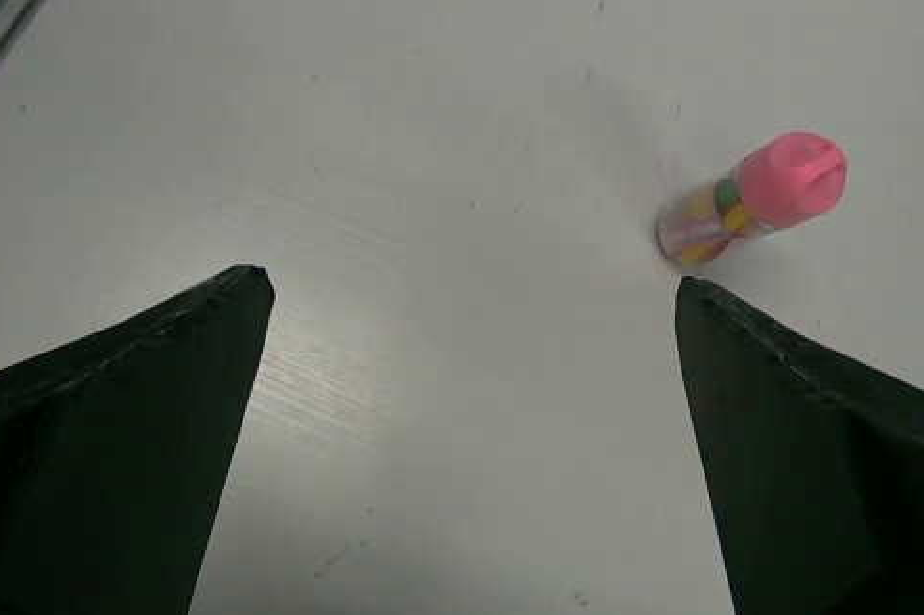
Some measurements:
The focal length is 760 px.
1. Along the approach direction, how far is the pink bottle past the fingertips in millimetres? Reply in plain English.
The pink bottle lies ahead of the gripper tips, along the gripper axis, by 147 mm.
2. Tell me if the pink bottle is further right than the fingers. Write 1 for yes and 0 for no.
1
